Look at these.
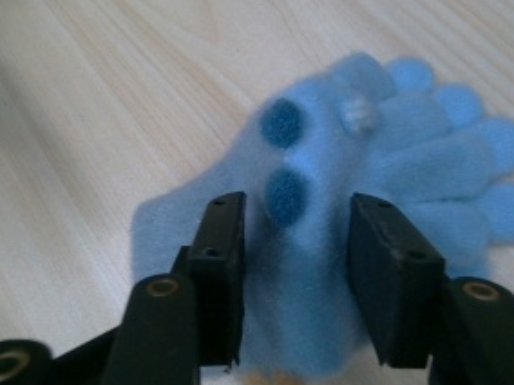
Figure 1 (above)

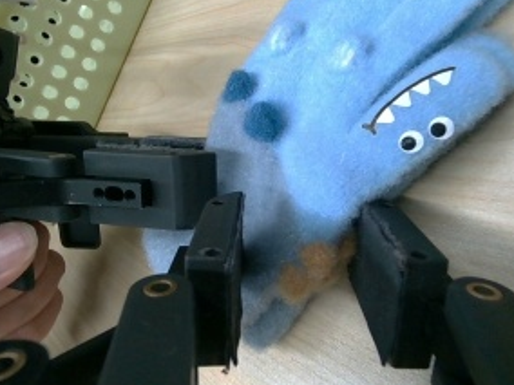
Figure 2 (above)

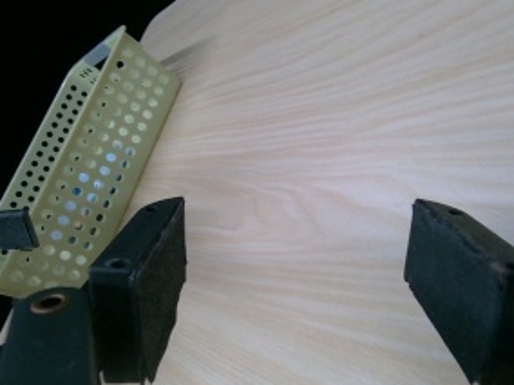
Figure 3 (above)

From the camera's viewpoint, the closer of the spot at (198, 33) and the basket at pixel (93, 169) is the basket at pixel (93, 169).
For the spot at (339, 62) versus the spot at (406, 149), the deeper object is the spot at (339, 62).
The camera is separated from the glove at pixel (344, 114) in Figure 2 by 11.2 centimetres.
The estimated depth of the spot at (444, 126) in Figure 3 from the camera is 18.2 centimetres.
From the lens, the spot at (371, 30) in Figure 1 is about 15.8 centimetres away.
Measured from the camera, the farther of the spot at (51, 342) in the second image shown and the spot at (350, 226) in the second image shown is the spot at (51, 342) in the second image shown.
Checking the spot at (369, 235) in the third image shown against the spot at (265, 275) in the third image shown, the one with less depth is the spot at (369, 235) in the third image shown.
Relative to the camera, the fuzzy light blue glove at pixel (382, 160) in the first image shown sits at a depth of 12.8 centimetres.
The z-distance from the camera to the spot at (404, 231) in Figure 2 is 7.5 centimetres.
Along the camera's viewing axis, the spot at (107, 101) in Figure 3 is 39.4 centimetres out.
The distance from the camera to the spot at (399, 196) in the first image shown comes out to 11.6 centimetres.
